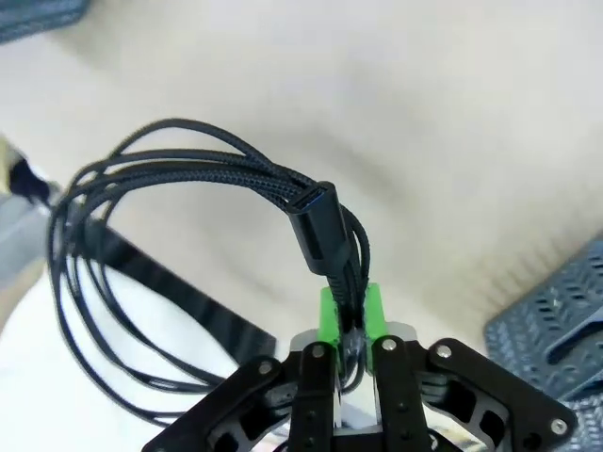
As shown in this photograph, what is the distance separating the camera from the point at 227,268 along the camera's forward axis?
322 mm

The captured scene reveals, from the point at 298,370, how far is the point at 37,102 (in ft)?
1.134

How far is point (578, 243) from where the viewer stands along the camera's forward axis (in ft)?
0.820

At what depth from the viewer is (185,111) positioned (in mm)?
243

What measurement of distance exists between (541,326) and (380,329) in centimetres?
23.0

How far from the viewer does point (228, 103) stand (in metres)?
0.235

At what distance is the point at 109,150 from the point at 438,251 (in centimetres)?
30.5

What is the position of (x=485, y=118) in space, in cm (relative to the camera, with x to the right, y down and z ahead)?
(13.1, -8.1, 21.2)

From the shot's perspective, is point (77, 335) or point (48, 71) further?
point (77, 335)

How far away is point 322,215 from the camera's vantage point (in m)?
0.114

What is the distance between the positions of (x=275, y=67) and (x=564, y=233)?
0.933 feet

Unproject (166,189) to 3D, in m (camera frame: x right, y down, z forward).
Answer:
(-0.120, -0.037, 0.284)

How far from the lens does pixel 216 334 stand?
0.376 m

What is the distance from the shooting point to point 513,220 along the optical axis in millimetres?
252

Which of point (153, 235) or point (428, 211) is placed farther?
point (153, 235)

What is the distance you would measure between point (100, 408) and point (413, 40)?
385 mm

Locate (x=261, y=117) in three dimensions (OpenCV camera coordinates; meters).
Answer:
(-0.030, -0.083, 0.239)

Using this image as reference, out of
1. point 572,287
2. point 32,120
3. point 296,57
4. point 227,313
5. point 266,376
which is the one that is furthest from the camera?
point 227,313

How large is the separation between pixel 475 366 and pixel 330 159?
0.616 feet

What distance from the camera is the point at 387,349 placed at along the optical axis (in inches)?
4.01

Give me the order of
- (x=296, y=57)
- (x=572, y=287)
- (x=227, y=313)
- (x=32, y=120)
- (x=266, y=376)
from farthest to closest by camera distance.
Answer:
1. (x=227, y=313)
2. (x=32, y=120)
3. (x=572, y=287)
4. (x=296, y=57)
5. (x=266, y=376)

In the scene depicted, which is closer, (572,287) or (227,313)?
(572,287)

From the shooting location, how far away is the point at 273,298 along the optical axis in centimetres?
33.4
